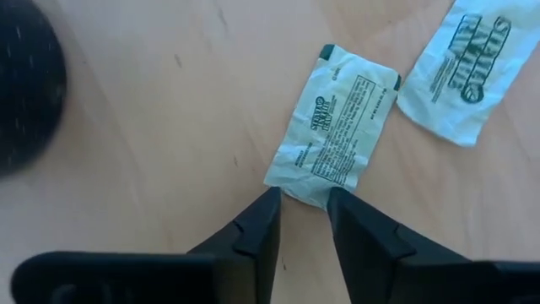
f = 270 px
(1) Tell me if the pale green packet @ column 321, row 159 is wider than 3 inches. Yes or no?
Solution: no
